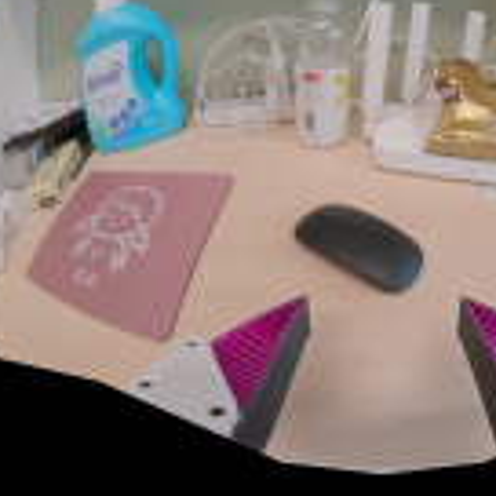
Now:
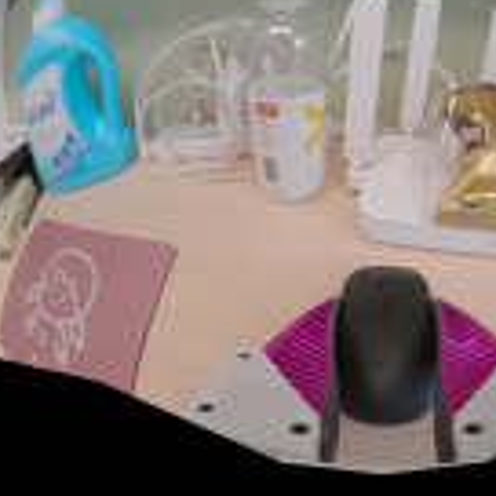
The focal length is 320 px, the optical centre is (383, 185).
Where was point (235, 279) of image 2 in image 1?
[283, 192]
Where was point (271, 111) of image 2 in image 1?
[315, 77]
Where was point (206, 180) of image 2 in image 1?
[252, 136]
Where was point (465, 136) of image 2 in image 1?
[444, 93]
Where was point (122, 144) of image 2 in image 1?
[176, 112]
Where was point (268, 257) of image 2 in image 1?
[307, 179]
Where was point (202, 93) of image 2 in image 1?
[251, 71]
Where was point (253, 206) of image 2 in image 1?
[293, 151]
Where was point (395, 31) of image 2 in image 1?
[398, 29]
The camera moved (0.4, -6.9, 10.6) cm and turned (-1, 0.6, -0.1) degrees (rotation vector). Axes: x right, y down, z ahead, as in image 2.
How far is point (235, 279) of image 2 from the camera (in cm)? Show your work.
Match in image 1: (283, 192)
Lens distortion: too large to triangulate
Estimated depth ≈ 21.3 cm
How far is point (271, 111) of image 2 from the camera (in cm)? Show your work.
Match in image 1: (315, 77)
Lens distortion: too large to triangulate
Estimated depth ≈ 22.5 cm
